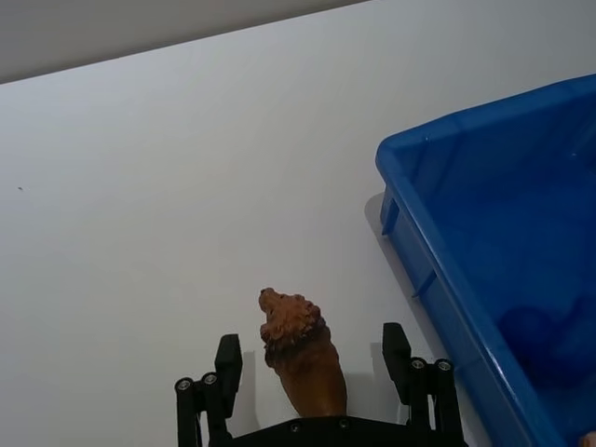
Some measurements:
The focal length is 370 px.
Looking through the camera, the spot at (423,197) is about 24.1 cm away.
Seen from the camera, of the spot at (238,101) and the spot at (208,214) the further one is the spot at (238,101).
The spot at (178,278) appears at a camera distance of 23.7 cm.
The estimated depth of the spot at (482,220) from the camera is 24.2 cm.
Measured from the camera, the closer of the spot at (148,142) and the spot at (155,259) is the spot at (155,259).
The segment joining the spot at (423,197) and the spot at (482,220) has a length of 4.2 cm.
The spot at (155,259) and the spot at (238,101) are 15.2 cm apart.
